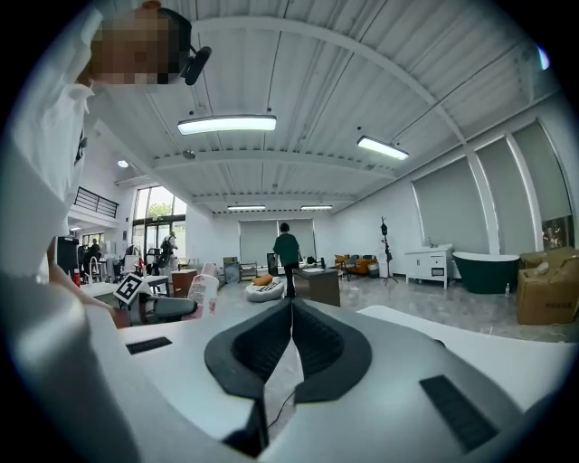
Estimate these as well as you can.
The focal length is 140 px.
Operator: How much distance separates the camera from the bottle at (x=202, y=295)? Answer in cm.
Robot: 23 cm
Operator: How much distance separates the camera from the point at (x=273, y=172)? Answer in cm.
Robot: 306 cm
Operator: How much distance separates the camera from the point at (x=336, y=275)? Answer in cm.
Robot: 188 cm
